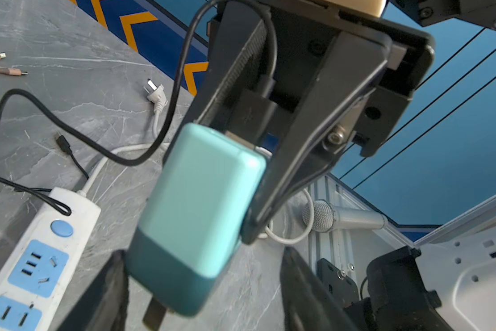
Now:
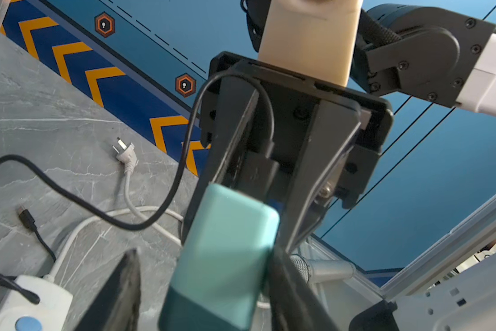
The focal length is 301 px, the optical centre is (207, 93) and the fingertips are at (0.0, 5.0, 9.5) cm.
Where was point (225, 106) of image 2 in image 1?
[225, 35]
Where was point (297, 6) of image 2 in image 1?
out of view
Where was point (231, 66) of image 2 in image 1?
out of view
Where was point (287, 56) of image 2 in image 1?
out of view
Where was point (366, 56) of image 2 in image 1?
out of view
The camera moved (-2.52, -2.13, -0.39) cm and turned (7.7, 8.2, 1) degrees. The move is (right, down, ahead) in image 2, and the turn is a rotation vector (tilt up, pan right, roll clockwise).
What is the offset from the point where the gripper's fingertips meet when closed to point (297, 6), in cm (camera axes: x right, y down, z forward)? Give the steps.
Match in image 1: out of view, so can't triangulate
Depth by eye ≈ 13.2 cm
Right of the camera ≈ 3.9 cm
Down from the camera ≈ -3.6 cm
Offset = (right, down, depth) − fingertips = (3.9, -3.6, 13.2) − (0.0, 5.0, 9.5) = (3.9, -8.6, 3.7) cm
Between the fingers? no
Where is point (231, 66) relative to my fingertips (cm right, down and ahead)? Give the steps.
Match in image 1: out of view, so can't triangulate
Depth by eye ≈ 18.4 cm
Right of the camera ≈ 1.4 cm
Down from the camera ≈ -1.5 cm
Offset = (right, down, depth) − fingertips = (1.4, -1.5, 18.4) − (0.0, 5.0, 9.5) = (1.4, -6.5, 8.9) cm
Between the fingers? no
